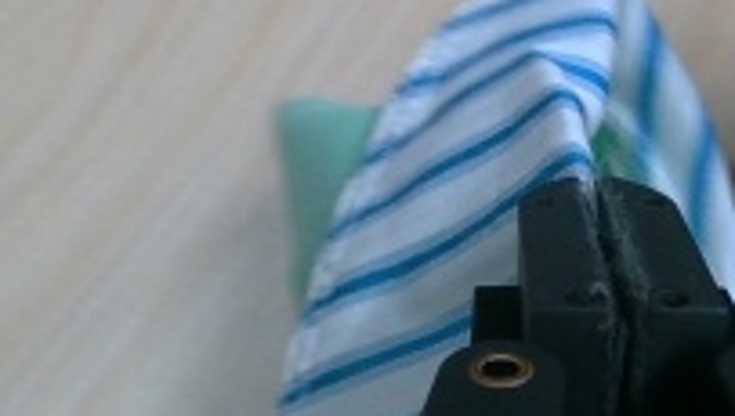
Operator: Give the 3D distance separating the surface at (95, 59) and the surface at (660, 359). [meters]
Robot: About 0.232 m apart.
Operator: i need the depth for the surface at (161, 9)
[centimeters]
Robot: About 27.9 cm.
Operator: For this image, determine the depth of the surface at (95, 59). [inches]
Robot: I'd estimate 10.5 in.
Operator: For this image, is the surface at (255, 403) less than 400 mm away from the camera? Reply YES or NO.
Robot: YES
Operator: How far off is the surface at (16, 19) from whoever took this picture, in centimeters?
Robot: That's 27.6 cm.
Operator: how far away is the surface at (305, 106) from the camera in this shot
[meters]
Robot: 0.256 m or so.
